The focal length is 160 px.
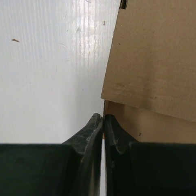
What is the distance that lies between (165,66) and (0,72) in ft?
0.63

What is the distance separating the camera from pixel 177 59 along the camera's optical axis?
0.335ft

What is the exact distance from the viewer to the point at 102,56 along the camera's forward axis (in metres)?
0.17

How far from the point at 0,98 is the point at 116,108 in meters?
0.15

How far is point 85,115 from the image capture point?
0.633 ft

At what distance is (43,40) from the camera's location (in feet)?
0.59

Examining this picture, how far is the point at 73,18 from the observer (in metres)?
0.17

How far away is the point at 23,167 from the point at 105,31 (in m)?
0.16

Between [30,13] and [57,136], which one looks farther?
[57,136]

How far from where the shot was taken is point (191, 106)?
107 mm

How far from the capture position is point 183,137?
15.5cm

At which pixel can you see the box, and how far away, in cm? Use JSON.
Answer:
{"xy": [172, 61], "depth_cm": 10.3}

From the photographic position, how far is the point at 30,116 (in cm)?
20.9

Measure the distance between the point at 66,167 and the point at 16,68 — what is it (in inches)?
7.63

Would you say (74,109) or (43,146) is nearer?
(43,146)

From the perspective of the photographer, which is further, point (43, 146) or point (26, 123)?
point (26, 123)

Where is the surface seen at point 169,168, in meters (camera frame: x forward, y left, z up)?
(0.029, -0.014, -0.013)

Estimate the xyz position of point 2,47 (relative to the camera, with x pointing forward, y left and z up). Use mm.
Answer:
(192, 111, 59)
